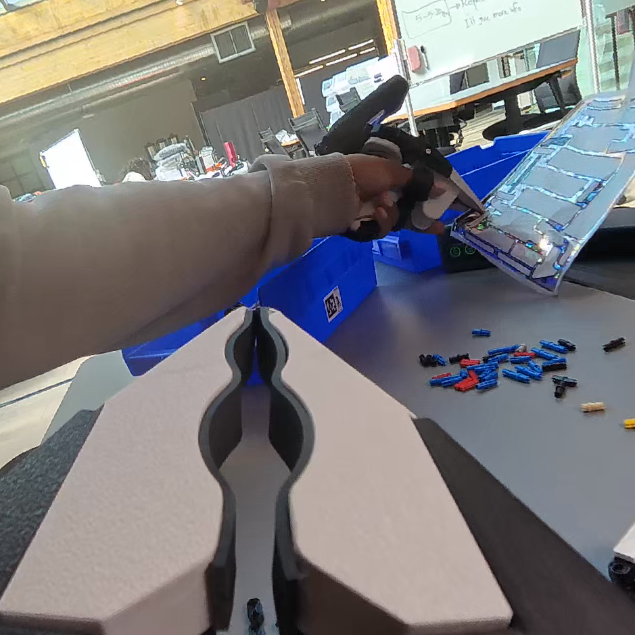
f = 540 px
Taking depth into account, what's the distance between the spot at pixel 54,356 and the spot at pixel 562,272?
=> I'd say 47.5 cm.
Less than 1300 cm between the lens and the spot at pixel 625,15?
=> yes
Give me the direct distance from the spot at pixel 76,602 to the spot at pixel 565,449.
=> approx 33.0 cm
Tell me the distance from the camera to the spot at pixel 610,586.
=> That's 6.9 cm.
